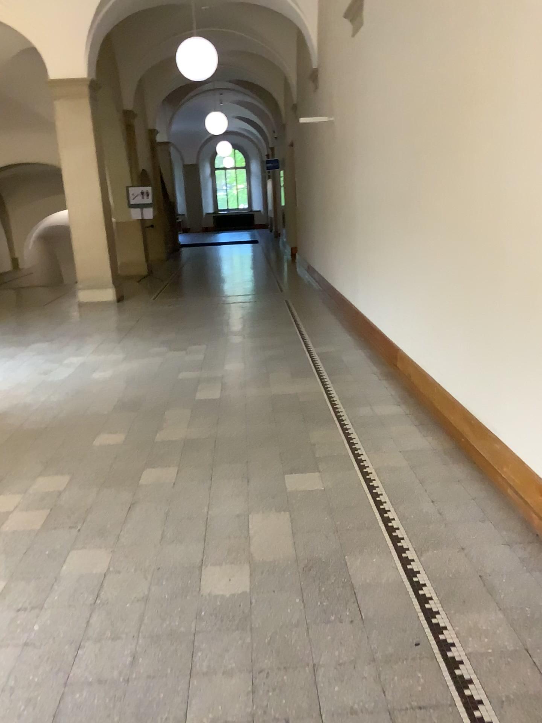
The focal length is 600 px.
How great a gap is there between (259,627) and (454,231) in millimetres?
2512

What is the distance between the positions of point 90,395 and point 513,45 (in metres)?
3.69

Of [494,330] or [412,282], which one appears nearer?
[494,330]

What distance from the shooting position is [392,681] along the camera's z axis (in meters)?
1.88

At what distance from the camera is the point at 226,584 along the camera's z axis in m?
2.38

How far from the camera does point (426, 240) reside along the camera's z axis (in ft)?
13.6

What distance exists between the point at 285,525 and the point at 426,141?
8.96 ft

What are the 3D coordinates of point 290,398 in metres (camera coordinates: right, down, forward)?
(0.16, 0.34, 4.55)

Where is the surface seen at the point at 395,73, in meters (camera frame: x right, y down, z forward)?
(0.99, -2.20, 4.75)

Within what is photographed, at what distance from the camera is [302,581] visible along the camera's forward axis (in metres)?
2.38

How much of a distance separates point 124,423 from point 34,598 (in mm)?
1891

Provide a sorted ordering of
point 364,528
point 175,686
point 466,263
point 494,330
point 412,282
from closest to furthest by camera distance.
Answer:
point 175,686 → point 364,528 → point 494,330 → point 466,263 → point 412,282

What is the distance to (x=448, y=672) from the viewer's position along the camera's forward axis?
6.25ft

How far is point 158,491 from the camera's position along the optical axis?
3.19 metres

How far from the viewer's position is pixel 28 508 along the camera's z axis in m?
3.08

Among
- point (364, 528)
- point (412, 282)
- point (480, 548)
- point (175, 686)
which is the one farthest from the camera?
point (412, 282)

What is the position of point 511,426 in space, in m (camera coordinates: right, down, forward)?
(1.20, 0.36, 2.99)

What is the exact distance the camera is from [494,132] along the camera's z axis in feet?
9.77

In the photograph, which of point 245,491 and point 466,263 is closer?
point 245,491

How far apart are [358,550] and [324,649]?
0.60m

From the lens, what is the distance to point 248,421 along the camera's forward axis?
416 cm

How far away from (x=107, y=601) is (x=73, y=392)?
280 centimetres

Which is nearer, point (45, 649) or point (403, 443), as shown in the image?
point (45, 649)
